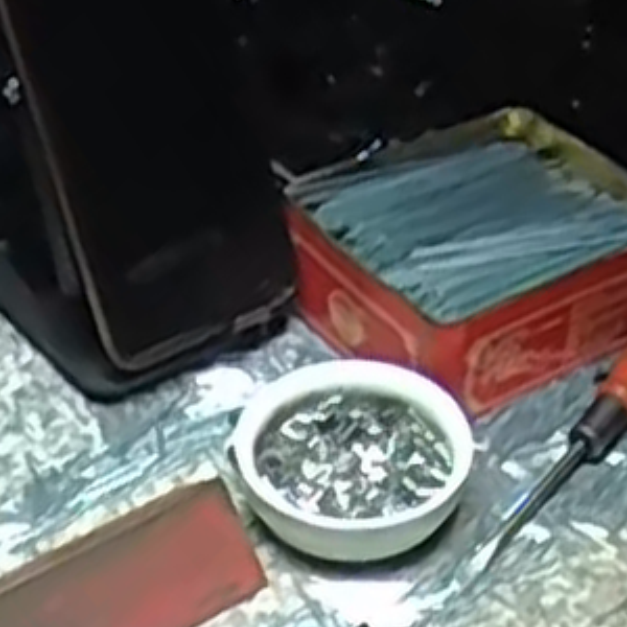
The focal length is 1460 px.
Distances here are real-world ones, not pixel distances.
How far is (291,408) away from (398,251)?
7.4 centimetres

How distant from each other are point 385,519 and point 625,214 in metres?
0.17

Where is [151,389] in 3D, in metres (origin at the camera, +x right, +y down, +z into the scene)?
(-0.056, 0.027, 0.518)

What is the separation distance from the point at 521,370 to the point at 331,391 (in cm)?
7.4

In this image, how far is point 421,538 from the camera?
440 mm

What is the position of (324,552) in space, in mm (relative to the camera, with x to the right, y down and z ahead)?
(4, 73, 448)

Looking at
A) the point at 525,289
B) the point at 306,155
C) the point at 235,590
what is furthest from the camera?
the point at 306,155

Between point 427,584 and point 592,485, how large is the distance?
72 millimetres

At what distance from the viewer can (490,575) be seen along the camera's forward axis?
1.471ft

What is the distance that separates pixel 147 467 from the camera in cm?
48.4

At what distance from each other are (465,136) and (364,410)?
157mm

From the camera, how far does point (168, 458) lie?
48.7 cm

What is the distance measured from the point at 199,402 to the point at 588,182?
0.18 m

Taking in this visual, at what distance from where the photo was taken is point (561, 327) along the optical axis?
508mm

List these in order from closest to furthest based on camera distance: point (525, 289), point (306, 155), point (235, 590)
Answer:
point (235, 590), point (525, 289), point (306, 155)

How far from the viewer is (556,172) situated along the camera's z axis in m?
0.58

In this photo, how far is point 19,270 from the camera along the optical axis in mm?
546

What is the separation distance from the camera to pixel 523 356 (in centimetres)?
50.5

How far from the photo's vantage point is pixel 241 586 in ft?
1.44

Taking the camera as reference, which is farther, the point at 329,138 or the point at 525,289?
the point at 329,138

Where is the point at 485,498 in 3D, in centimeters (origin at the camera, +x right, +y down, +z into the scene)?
(5.6, 6.1, 47.3)

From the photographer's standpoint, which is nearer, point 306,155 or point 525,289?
point 525,289
